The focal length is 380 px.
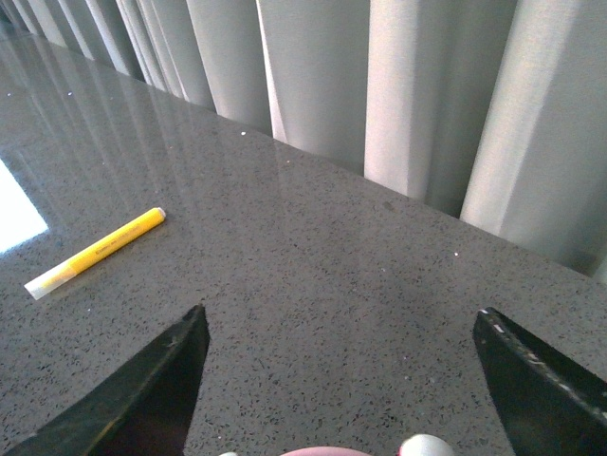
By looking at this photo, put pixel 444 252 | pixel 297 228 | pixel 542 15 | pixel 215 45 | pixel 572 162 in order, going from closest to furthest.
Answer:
pixel 542 15 < pixel 572 162 < pixel 444 252 < pixel 297 228 < pixel 215 45

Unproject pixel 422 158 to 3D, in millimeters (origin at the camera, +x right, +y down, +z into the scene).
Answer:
(119, -75, 379)

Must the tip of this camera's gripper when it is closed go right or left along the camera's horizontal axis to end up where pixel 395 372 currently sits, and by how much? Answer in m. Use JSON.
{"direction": "right", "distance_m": 0.053}

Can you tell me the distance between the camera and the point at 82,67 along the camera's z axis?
829 mm

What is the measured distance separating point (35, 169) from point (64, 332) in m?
0.314

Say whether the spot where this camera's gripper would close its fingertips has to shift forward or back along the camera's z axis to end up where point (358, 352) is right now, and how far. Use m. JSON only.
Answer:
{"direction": "forward", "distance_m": 0.166}

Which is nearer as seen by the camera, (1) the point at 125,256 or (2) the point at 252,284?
(2) the point at 252,284

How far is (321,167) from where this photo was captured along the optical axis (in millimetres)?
452

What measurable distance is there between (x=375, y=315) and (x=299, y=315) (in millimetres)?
58

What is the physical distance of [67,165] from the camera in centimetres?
50.2

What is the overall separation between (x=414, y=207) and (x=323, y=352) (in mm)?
191

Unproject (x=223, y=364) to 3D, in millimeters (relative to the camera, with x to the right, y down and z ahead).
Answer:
(-57, 93, 266)

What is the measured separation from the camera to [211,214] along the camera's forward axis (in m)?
0.397

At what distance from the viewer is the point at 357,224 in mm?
373

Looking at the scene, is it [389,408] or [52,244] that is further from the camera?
[52,244]

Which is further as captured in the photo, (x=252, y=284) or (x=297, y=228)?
(x=297, y=228)

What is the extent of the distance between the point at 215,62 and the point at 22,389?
42.7 centimetres

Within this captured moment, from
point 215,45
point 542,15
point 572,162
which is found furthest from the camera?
point 215,45

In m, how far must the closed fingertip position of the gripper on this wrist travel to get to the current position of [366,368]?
0.175

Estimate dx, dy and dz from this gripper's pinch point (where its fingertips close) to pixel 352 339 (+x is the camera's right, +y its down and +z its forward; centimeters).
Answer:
(2.7, 5.5, 17.4)

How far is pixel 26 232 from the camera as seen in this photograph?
0.400 metres

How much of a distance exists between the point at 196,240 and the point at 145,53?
1.435ft

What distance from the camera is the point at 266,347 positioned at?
274 mm

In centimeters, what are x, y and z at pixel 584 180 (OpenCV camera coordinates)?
(22.3, -4.1, 29.8)

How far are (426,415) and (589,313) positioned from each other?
0.502 feet

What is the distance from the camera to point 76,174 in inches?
19.02

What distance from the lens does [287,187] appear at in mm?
426
